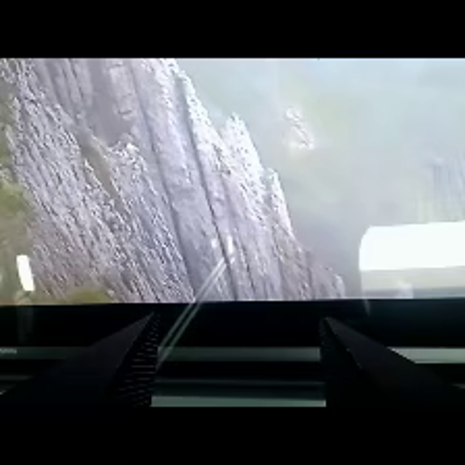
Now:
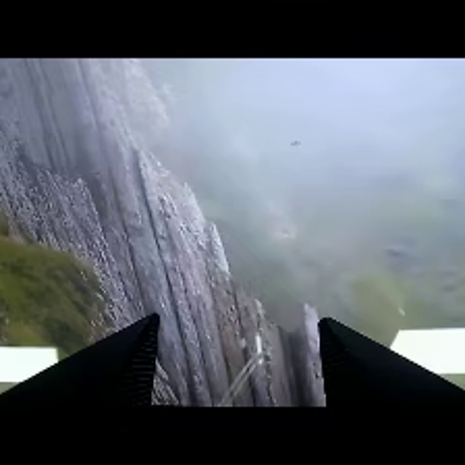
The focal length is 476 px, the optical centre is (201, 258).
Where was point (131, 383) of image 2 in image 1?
on the gripper
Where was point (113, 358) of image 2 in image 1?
on the gripper
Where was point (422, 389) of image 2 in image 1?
on the gripper
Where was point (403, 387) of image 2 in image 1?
on the gripper
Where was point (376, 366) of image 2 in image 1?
on the gripper
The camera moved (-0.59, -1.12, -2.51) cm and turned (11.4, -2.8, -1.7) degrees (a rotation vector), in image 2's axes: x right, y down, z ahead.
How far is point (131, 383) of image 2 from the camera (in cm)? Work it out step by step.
Match in image 1: it moves with the camera, so can't triangulate
Depth ≈ 14.1 cm
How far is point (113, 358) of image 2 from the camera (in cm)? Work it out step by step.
Match in image 1: it moves with the camera, so can't triangulate
Depth ≈ 12.8 cm
